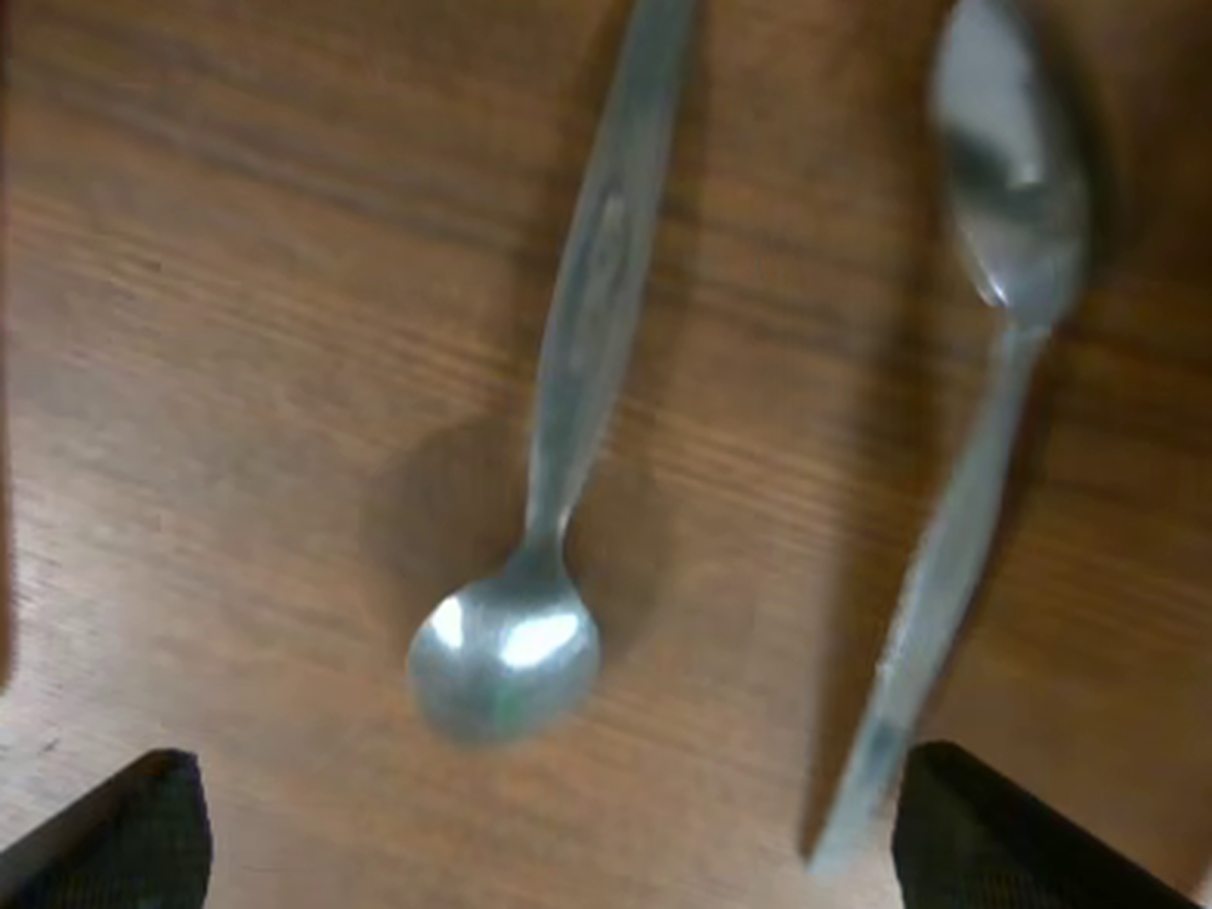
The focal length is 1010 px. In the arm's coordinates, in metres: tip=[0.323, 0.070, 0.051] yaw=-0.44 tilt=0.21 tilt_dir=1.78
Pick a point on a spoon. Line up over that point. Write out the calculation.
Spoon: at (505, 644)
Going straight down, the gripper lands at: (607, 550)
Error right in the image ≈ -0.016 m
Error up in the image ≈ -0.016 m
Image right, in the arm's axes = (cos(yaw), sin(yaw)) = (cos(-0.44), sin(-0.44)) = (0.905, -0.426)
Image up, in the arm's axes = (-sin(yaw), cos(yaw)) = (0.426, 0.905)
Move = error right * image right + error up * image up = -0.016 * (0.905, -0.426) + (-0.016) * (0.426, 0.905) = (-0.021, -0.008) m
New position = tip + move = (0.323, 0.070) + (-0.021, -0.008) = (0.302, 0.062) m
Length of the move = sqrt((-0.021)^2 + (-0.008)^2) = 0.022 m
Already lined up (within 0.02 m)? 0.022 >= 0.02, so no
